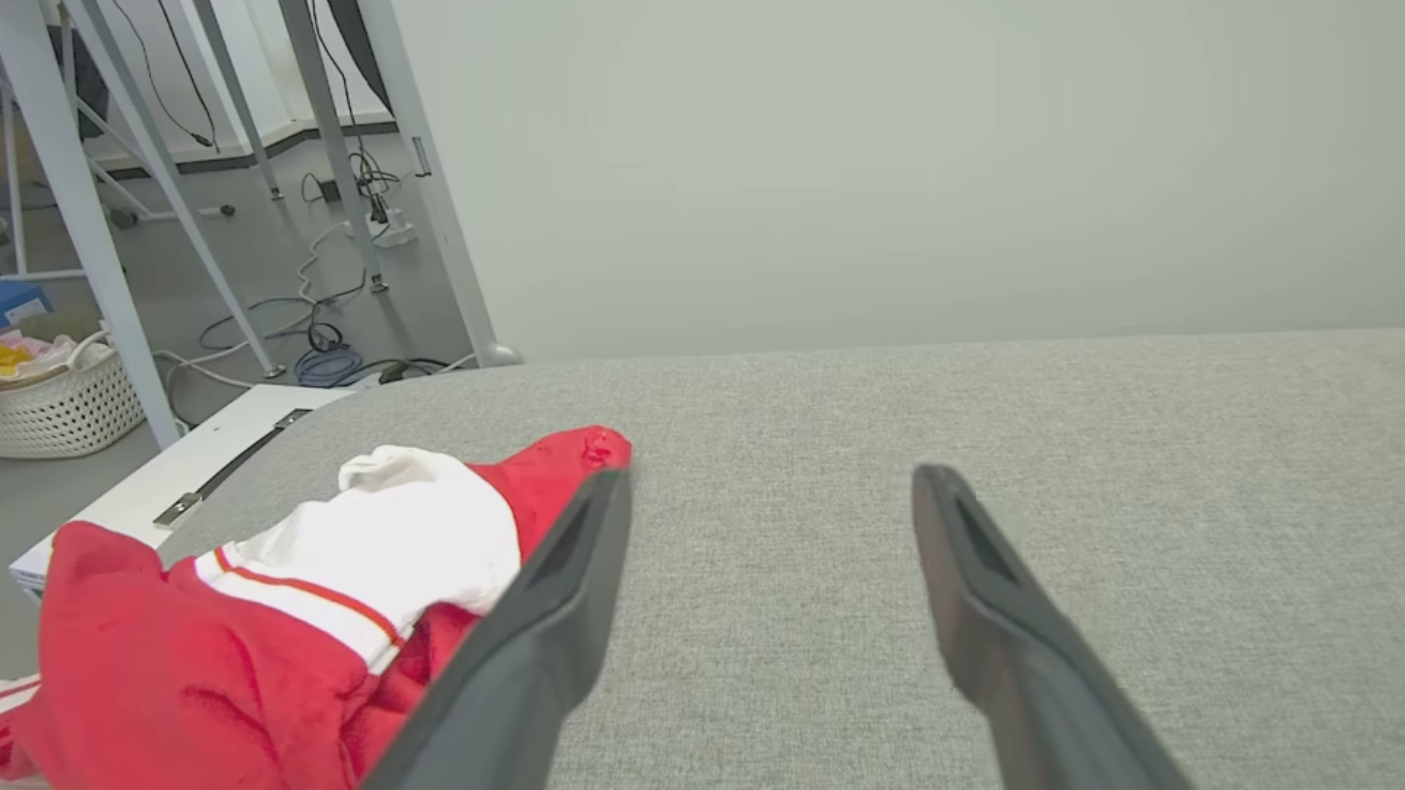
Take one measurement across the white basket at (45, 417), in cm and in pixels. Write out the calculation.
Actual size ~ 12.3 cm
Edge pixels: (32, 383), (60, 457)
Size in the image = sqrt((60 - 32)**2 + (457 - 383)**2) = 79 px
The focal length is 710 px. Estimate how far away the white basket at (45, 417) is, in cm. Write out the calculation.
Depth = focal length * actual size / size in the image = 710 * 12.3 / 79 = 110.5 cm
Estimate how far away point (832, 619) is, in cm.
27.6
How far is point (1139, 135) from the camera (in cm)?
57.8
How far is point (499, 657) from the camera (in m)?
0.07
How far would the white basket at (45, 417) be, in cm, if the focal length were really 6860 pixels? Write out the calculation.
Depth = focal length * actual size / size in the image = 6860 * 12.3 / 79 = 1068.1 cm
